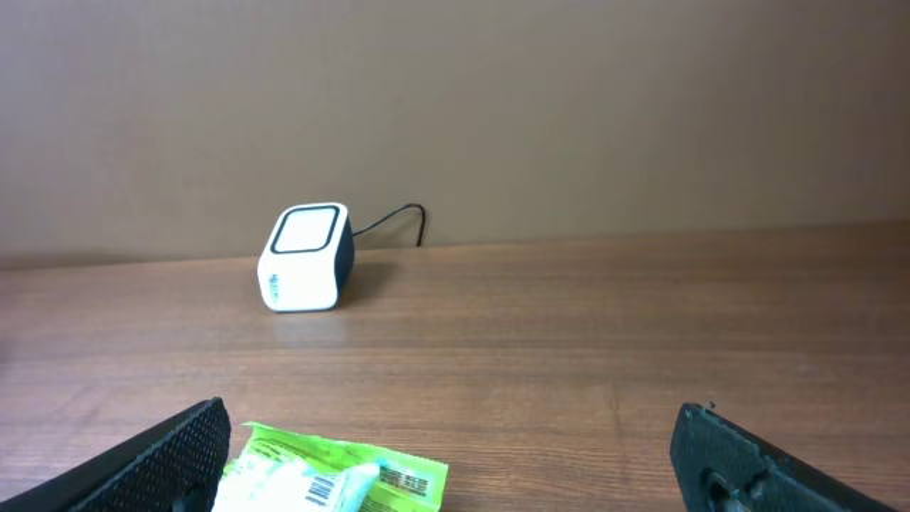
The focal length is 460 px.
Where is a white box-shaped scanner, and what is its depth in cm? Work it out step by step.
Position in the image: (307, 253)
Edges: (260, 257), (353, 257)
Apparent size = 353 - 260 = 93 px
Actual size ≈ 10.4 cm
Distance from the camera = focal length × actual size / apparent size = 460 × 10.4 / 93 = 51.4 cm
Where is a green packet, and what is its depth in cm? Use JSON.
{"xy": [405, 491], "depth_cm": 26.5}
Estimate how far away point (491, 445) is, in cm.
31.9
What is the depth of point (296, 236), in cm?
52.8
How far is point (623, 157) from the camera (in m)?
0.562
